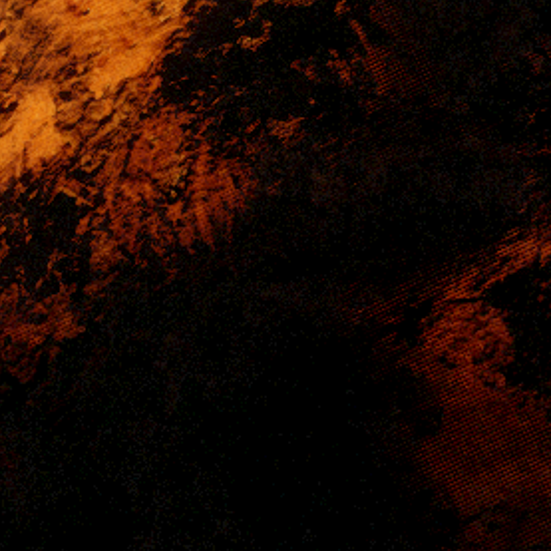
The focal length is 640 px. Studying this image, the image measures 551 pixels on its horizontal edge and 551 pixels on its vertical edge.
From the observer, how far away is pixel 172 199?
1.31 m

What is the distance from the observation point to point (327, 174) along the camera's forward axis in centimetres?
126

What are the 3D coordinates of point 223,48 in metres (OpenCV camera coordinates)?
(-0.12, -0.50, 1.32)

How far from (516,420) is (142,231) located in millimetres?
779

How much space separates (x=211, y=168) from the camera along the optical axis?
4.22 feet

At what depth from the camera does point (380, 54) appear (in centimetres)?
127

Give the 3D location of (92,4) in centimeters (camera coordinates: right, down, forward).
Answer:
(-47, -69, 150)

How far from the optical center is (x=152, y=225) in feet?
4.27

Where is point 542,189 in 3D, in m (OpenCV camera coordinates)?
(0.50, -0.17, 1.20)

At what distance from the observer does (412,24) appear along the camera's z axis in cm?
128

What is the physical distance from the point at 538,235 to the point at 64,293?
0.97 meters

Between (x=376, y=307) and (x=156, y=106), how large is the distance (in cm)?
63

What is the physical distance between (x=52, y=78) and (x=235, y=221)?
0.67 metres

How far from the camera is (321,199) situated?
1273 mm

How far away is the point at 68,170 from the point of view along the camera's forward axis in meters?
1.43

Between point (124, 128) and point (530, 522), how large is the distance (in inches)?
42.4

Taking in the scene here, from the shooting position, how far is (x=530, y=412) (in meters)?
1.17

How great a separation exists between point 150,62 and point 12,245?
0.53m
